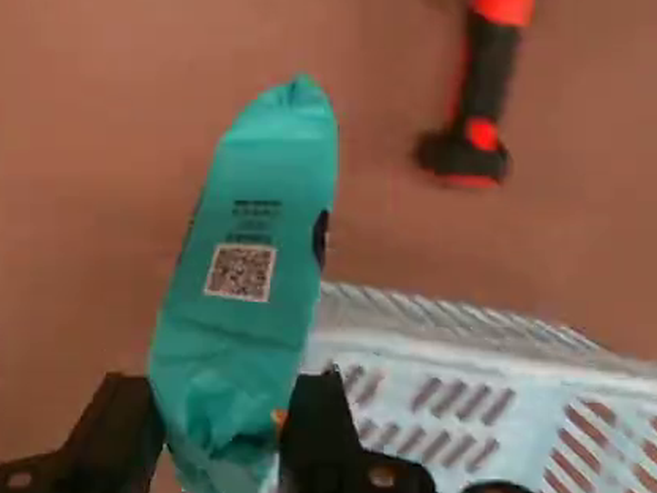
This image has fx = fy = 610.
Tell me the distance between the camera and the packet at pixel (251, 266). 133 mm
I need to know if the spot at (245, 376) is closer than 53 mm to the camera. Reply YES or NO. NO
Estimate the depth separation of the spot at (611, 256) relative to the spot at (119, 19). 114 mm
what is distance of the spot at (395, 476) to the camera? 106 mm
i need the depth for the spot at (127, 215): 438 mm
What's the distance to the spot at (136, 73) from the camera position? 411 mm
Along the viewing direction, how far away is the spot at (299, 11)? 418 mm
